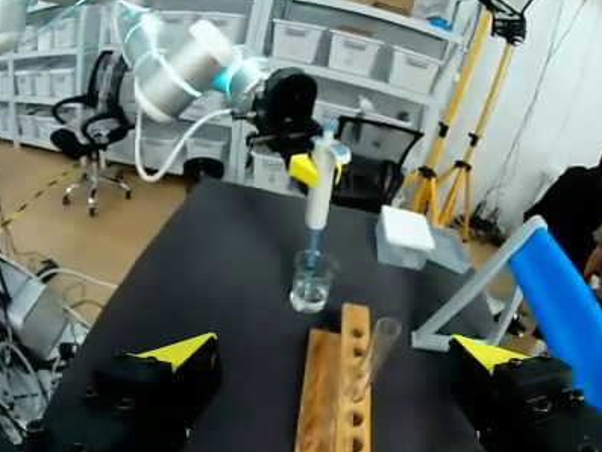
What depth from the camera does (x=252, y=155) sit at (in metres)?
2.068

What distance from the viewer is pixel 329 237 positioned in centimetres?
68.7

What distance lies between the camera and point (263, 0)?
4.812 ft

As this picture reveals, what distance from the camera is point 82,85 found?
6.127 feet

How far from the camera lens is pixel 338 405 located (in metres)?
0.293

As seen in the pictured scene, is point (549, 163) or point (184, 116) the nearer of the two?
point (184, 116)

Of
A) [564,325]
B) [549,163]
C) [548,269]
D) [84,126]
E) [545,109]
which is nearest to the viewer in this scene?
[564,325]

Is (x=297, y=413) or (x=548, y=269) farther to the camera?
(x=297, y=413)

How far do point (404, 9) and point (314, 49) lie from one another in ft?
1.874

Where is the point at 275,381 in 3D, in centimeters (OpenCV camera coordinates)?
(-3.8, 20.7, 39.2)

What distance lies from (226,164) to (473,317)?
1.891 meters

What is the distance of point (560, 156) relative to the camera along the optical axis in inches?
81.78

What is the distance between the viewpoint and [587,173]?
110.6cm

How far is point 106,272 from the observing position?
141.9 cm

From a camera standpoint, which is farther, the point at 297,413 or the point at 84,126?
the point at 84,126

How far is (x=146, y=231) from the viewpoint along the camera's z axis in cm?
173.3

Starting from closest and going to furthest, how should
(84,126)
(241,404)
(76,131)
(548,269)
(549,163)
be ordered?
(548,269) < (241,404) < (84,126) < (76,131) < (549,163)

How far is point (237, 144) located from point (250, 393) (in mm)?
1796

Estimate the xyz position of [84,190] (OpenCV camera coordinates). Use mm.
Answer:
(-1587, -256, 1931)

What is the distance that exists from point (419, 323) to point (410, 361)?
0.294 ft

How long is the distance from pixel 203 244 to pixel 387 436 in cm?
45.5

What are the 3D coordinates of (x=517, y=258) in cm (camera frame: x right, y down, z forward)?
(27.0, 4.1, 33.4)

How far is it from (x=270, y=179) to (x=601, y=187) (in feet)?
6.385
